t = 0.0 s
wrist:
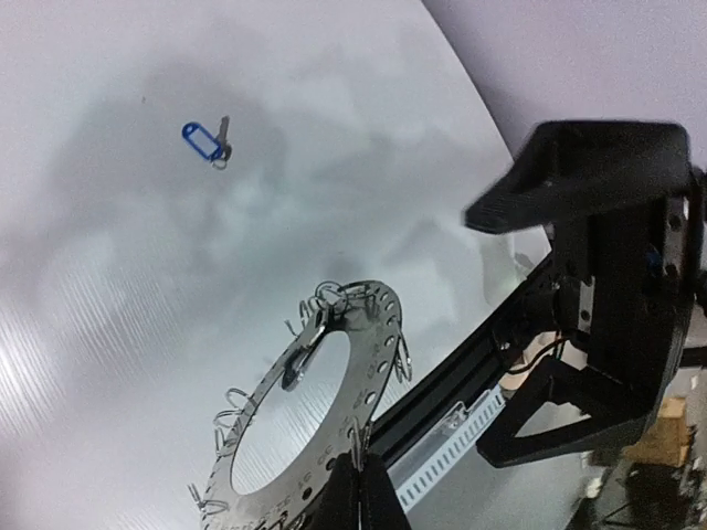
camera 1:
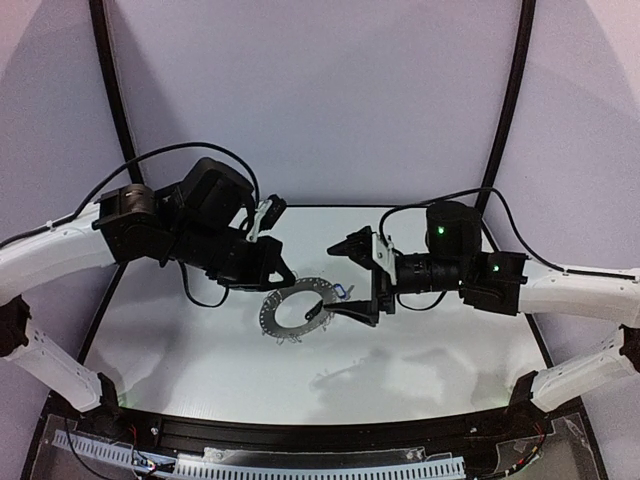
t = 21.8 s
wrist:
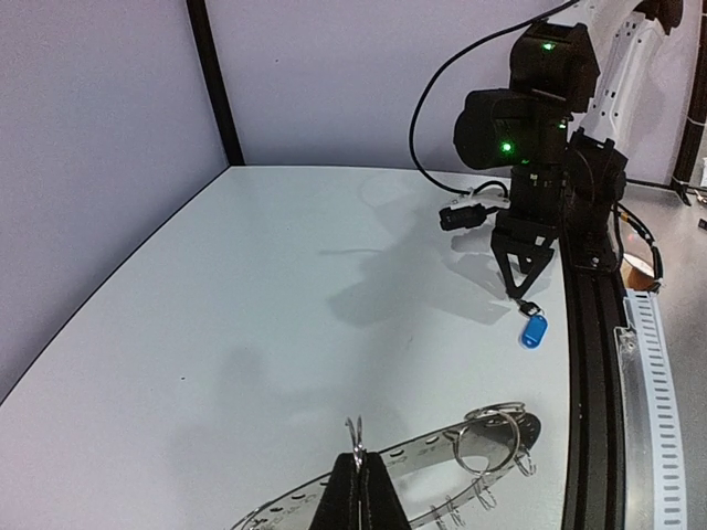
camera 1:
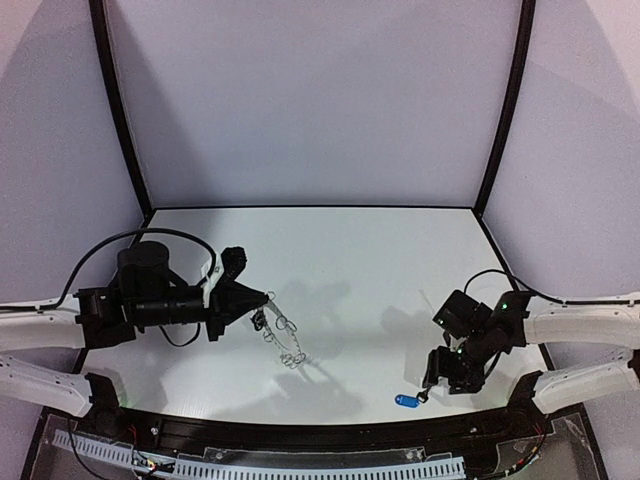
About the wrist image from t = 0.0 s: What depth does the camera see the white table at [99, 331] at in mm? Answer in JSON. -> {"value_mm": 271}
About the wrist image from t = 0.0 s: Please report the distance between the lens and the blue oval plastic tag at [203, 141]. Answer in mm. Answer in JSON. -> {"value_mm": 344}
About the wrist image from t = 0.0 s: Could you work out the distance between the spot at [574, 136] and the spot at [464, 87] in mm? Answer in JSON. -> {"value_mm": 539}
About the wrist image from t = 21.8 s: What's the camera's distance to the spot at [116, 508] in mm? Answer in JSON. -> {"value_mm": 275}
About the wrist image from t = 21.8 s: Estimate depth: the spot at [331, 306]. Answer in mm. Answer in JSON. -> {"value_mm": 461}
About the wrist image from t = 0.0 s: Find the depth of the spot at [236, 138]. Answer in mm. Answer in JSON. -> {"value_mm": 363}
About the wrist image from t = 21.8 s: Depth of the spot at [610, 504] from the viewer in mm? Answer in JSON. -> {"value_mm": 221}
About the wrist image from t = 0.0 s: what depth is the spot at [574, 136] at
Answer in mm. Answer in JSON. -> {"value_mm": 122}
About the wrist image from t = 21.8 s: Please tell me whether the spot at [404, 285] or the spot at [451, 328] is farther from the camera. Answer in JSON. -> {"value": "spot at [404, 285]"}
